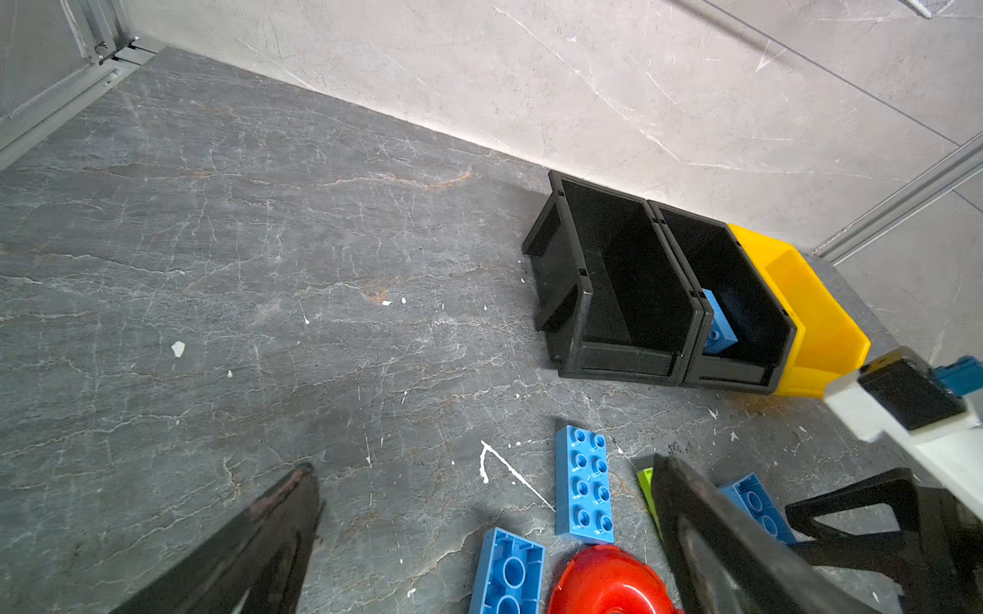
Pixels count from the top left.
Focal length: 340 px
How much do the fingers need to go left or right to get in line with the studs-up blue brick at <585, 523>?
Close to 2.4 in right.
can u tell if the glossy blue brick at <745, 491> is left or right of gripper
Should be right.
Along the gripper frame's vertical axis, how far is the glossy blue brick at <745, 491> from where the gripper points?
I'd say 6.8 in down.
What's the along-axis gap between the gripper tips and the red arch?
Approx. 2.0 in.
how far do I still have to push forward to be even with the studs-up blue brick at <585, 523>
2.8 in along the approach axis.
